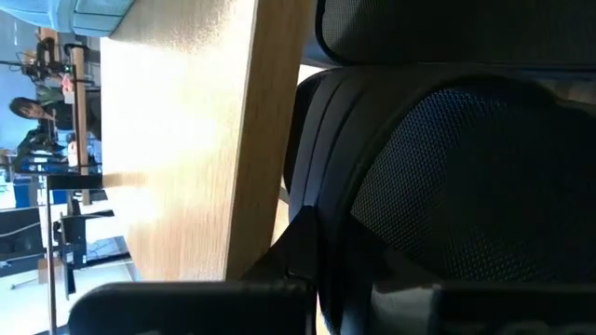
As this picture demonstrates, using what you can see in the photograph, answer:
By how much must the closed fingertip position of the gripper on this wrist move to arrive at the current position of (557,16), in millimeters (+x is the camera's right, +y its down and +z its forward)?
(107, -89, 26)

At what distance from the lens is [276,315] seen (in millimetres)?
36

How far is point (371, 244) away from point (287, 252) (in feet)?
0.070

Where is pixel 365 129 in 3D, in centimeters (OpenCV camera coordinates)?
(1.8, -1.1, 8.4)

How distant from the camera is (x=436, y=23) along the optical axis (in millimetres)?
176

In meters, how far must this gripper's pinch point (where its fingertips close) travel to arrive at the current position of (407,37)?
0.143

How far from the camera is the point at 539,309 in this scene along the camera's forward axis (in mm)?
36

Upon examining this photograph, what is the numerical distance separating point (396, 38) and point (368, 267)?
176 mm

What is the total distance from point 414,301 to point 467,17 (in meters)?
0.177

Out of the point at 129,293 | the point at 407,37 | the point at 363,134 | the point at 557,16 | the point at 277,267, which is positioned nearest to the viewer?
the point at 129,293

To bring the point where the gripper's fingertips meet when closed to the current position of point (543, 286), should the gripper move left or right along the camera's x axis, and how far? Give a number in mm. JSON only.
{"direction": "right", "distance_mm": 19}

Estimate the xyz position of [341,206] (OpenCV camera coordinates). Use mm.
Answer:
(12, 10, 86)

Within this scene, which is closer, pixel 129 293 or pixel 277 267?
pixel 129 293

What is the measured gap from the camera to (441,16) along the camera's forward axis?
0.174 m

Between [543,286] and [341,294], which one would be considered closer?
[543,286]

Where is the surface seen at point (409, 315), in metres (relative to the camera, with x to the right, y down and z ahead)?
(0.016, 0.021, 0.043)

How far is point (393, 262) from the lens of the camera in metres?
0.066

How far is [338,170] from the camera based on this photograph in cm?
9.1

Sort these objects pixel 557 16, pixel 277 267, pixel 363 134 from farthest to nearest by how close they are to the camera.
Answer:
pixel 557 16, pixel 363 134, pixel 277 267

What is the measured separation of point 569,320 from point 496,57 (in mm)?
157

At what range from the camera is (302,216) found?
0.094m

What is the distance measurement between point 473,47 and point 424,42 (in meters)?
0.029

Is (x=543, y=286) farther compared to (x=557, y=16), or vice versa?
(x=557, y=16)

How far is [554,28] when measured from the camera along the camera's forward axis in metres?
0.137

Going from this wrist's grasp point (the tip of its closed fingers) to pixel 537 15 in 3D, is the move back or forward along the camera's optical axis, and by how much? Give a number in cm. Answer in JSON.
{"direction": "forward", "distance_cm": 3.1}

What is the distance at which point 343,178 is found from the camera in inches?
3.42
